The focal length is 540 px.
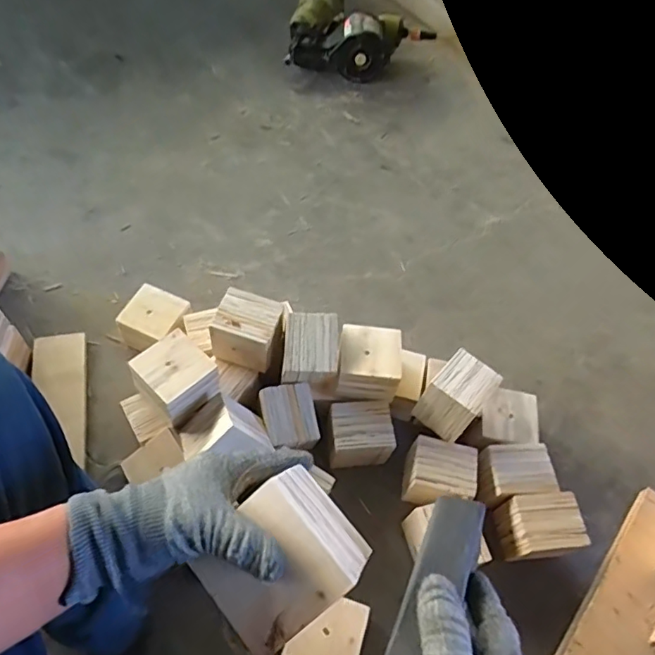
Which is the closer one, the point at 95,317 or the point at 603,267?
the point at 95,317

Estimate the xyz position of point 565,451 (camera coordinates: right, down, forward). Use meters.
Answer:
(0.410, 0.214, 0.943)

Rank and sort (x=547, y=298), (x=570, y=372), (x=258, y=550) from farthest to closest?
(x=547, y=298), (x=570, y=372), (x=258, y=550)

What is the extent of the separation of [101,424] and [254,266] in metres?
0.431

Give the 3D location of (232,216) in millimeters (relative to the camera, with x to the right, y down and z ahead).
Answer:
(-211, -245, 1206)

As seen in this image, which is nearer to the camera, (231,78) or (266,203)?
(266,203)

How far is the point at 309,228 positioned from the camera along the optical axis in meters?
1.207

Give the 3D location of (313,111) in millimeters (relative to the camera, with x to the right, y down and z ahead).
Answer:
(-40, -584, 1498)

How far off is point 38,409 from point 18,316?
66.5 cm

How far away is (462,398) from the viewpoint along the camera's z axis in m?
0.771

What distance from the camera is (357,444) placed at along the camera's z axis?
2.678 feet

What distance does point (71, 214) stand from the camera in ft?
3.714

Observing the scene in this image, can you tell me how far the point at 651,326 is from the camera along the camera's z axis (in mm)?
1113

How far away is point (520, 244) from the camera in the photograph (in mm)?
1223

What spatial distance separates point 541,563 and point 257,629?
622 millimetres

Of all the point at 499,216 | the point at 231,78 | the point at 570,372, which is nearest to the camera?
the point at 570,372

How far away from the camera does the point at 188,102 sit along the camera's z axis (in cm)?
151.3

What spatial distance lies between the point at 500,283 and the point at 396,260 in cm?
22.0

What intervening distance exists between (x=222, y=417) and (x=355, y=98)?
1123 millimetres

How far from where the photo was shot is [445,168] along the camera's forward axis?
1387 millimetres

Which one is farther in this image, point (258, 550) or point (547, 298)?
point (547, 298)

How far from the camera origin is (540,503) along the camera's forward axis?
792 mm

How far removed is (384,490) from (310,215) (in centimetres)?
64.9
